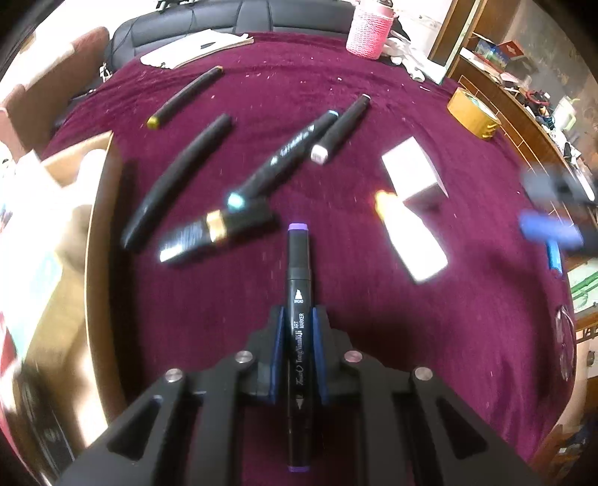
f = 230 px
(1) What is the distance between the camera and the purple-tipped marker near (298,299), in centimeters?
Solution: 11.9
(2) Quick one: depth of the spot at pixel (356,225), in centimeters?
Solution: 16.3
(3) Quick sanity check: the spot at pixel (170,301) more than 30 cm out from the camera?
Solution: nope
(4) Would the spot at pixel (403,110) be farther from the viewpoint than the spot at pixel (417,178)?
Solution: yep
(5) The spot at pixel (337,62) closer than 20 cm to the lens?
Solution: nope
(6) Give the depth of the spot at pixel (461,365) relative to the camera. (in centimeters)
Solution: 12.7
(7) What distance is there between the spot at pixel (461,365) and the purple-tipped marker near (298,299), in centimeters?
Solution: 14.0
